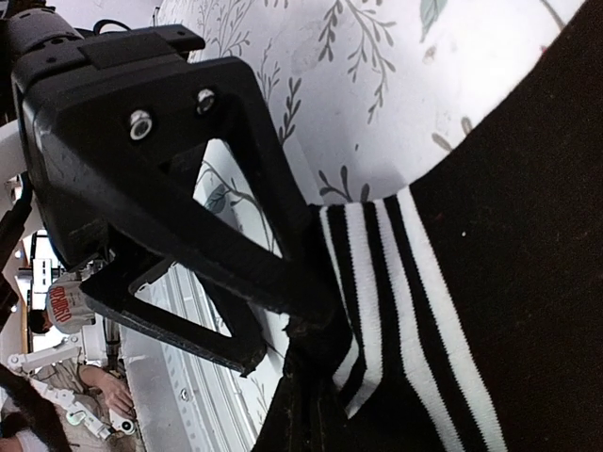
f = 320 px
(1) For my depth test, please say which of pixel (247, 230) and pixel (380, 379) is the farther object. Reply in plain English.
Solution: Pixel (247, 230) is the farther one.
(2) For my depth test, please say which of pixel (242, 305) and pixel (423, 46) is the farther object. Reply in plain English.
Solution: Pixel (242, 305) is the farther one.
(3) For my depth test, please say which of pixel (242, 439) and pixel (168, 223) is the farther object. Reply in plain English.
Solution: Pixel (242, 439) is the farther one.
